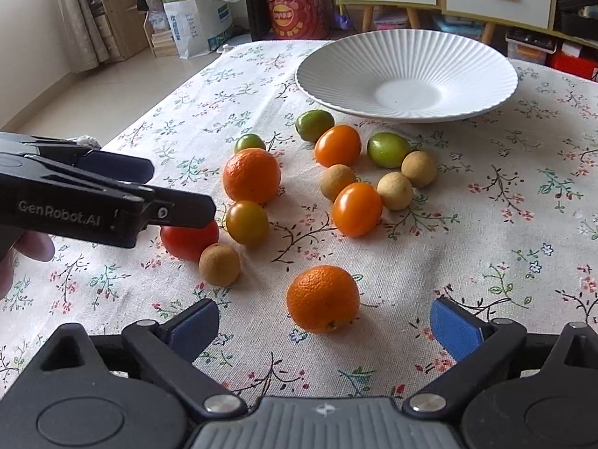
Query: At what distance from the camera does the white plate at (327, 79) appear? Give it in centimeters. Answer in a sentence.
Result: The white plate at (327, 79) sits 31.9cm from the camera.
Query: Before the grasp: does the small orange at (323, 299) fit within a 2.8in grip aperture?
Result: yes
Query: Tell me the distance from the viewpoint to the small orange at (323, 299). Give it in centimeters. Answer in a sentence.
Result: The estimated depth of the small orange at (323, 299) from the camera is 16.2cm.
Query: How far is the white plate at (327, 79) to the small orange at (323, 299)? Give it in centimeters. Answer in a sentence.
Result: Between the white plate at (327, 79) and the small orange at (323, 299), the distance is 23.4cm.
